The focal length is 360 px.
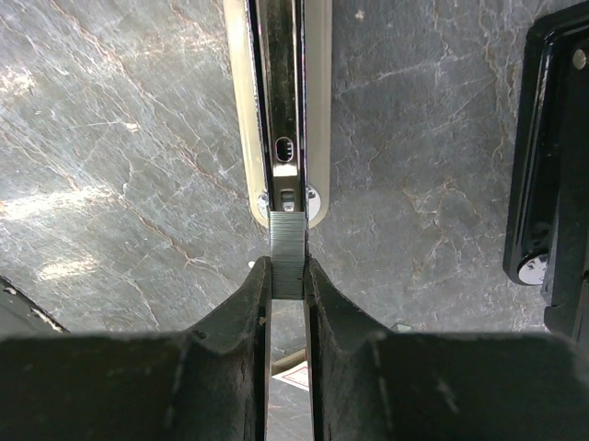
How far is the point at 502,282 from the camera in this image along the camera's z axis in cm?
22.1

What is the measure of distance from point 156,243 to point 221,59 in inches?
4.20

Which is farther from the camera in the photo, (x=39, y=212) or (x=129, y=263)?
(x=129, y=263)

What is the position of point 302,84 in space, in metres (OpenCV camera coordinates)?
(0.003, -0.038, 0.101)

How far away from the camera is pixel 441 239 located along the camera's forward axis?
0.193m

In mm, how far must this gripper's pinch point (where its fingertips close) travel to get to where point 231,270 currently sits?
70

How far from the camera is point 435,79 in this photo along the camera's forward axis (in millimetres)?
133

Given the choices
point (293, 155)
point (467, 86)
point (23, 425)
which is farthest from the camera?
point (467, 86)

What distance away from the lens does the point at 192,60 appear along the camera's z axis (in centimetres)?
12.8

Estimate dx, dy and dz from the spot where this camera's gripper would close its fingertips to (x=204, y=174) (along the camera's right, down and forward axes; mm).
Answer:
(-37, -39, 13)

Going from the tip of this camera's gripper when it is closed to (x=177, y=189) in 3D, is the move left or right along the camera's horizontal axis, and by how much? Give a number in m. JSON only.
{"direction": "left", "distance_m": 0.052}

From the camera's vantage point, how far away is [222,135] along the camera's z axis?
14.8 cm

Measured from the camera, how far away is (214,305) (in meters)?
0.235

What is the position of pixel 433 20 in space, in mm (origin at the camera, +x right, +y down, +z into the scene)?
(47, -67, 119)

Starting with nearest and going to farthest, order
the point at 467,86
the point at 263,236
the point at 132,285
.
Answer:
the point at 467,86, the point at 263,236, the point at 132,285

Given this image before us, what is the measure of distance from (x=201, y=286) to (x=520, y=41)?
0.641 feet

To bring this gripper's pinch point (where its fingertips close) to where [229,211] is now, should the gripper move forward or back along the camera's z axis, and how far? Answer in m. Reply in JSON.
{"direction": "forward", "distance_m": 0.029}

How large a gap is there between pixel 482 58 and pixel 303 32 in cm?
7.4

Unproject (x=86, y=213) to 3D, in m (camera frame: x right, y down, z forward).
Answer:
(-0.103, -0.004, 0.178)

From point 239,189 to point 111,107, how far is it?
0.204 feet

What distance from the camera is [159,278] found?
0.215 m

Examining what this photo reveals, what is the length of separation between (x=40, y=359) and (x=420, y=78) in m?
0.139

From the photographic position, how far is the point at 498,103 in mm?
140

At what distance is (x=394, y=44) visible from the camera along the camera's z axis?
12.5 cm

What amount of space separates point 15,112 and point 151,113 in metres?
0.054

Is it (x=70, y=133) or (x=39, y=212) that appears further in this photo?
(x=39, y=212)

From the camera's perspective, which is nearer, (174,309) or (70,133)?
(70,133)
